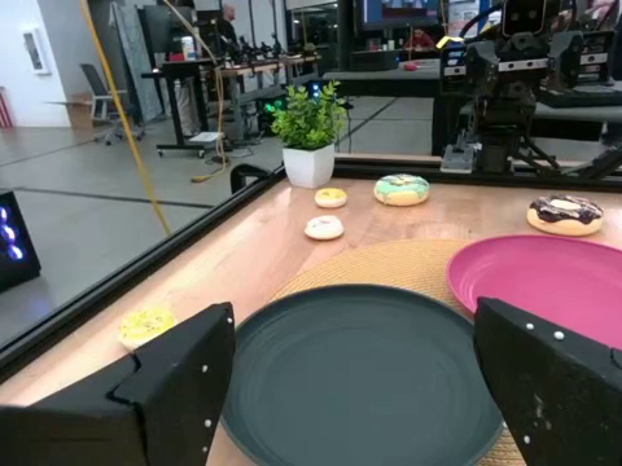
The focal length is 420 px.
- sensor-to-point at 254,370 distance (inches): 12
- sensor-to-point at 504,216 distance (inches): 22
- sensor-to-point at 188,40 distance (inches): 165
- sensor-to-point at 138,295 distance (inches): 17
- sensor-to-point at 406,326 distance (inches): 14
